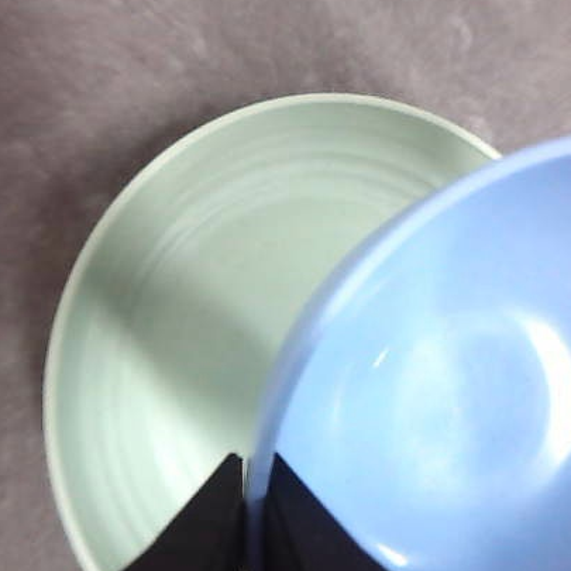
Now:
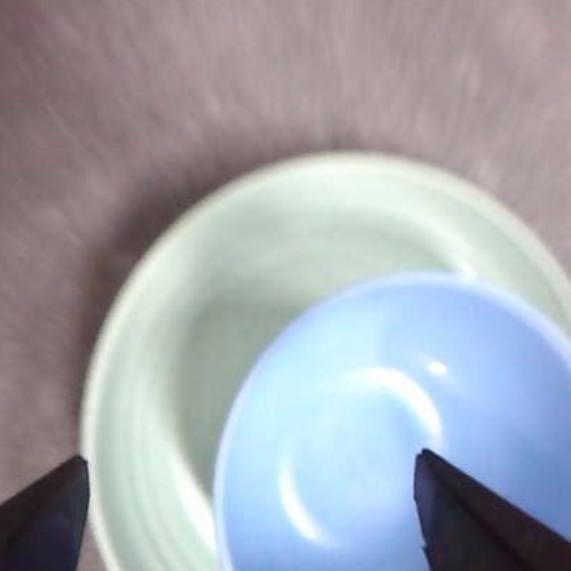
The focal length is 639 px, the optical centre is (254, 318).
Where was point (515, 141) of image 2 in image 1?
[509, 98]
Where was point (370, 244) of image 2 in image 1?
[363, 193]
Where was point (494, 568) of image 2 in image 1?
on the gripper
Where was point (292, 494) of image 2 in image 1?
hidden
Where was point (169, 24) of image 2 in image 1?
out of view
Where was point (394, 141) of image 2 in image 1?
[386, 91]
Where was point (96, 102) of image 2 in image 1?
[71, 32]
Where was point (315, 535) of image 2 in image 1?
hidden
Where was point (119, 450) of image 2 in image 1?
[91, 404]
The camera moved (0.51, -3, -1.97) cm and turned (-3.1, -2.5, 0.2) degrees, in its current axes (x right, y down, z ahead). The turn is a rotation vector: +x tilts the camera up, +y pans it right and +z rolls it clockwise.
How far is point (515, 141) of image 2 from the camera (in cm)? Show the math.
Match in image 1: (509, 98)
Lens distortion: small
Corrected for the turn = (509, 98) rotated by (3.1, 2.5, -0.2) degrees = (547, 53)
Shift in y = 53 - 141 = -88 px
Pixels from centre = 53 - 318 = -265 px
Depth = (focal length * move down - pixels from centre * move ahead) / shift = (639 * (-3) - (-265) * (-1.97)) / (-88) = (-1917 - 522.05) / (-88) = -2439.05 / (-88) = 27.7 cm
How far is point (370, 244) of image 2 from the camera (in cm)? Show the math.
Match in image 1: (363, 193)
Lens distortion: small
Corrected for the turn = (363, 193) rotated by (3.1, 2.5, -0.2) degrees = (393, 155)
Shift in y = 155 - 244 = -89 px
Pixels from centre = 155 - 318 = -163 px
Depth = (focal length * move down - pixels from centre * move ahead) / shift = (639 * (-3) - (-163) * (-1.97)) / (-89) = (-1917 - 321.11) / (-89) = -2238.11 / (-89) = 25.1 cm
